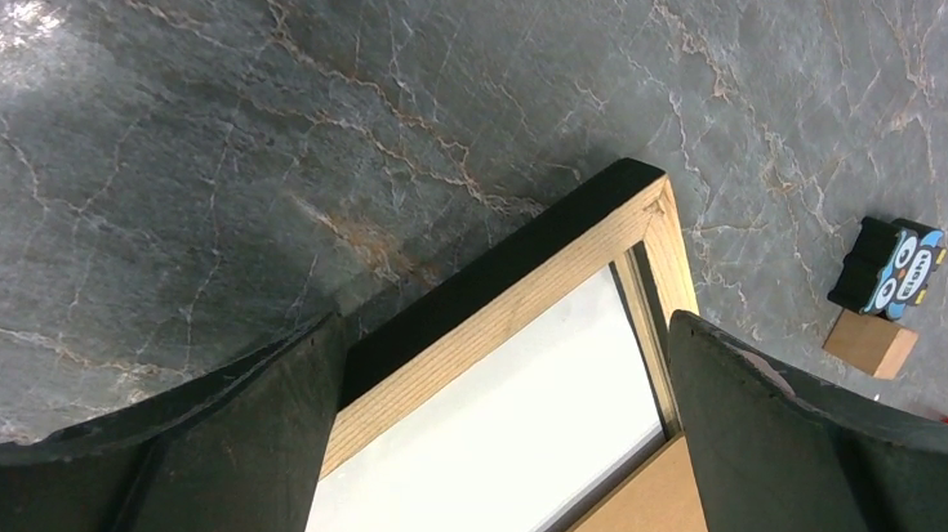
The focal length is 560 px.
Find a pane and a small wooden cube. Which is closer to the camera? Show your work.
Pane: at (467, 479), depth ≈ 19.9 cm
Small wooden cube: at (869, 342), depth ≈ 29.5 cm
Compare the depths: 19.9 < 29.5
Answer: pane
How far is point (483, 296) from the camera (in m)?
0.154
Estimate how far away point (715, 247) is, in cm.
22.6
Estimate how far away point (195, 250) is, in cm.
12.6
